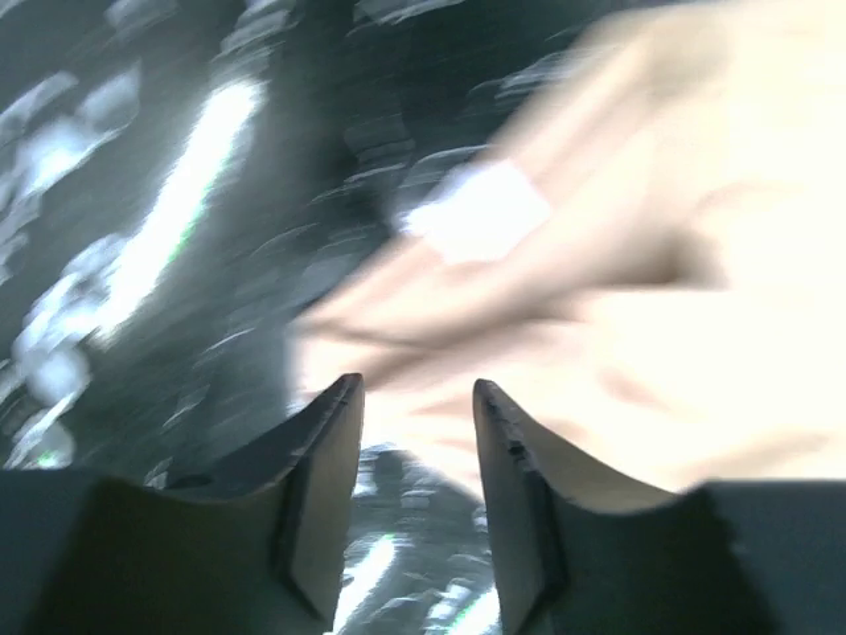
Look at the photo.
Is the white care label inside 240 mm of the manipulator's finger tips? Reply YES or NO.
Answer:
YES
Which side would I find the floppy tan shirt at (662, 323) on relative to my fingers, left or right?
Answer:
right
How far ahead, along the approach direction, is the floppy tan shirt from the gripper fingers (millimetres)?
Answer:
approx. 92 mm
